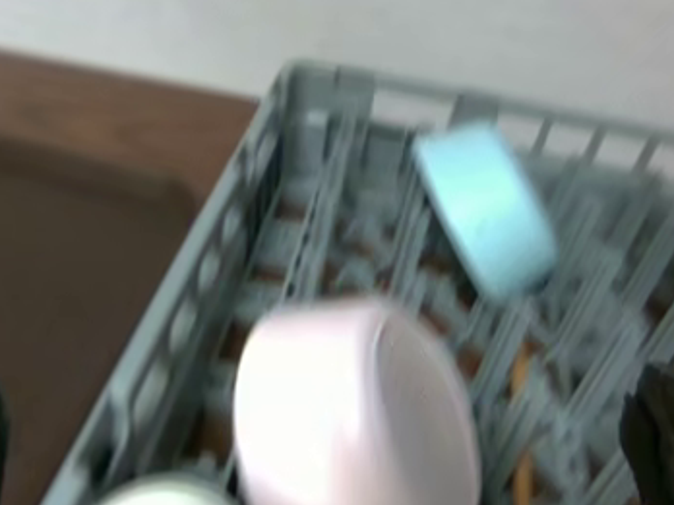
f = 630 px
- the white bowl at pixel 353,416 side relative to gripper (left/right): Right.
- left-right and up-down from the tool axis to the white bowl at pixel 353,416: Right 1.6 centimeters / down 8.9 centimeters.
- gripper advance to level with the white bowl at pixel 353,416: 9.3 centimeters.
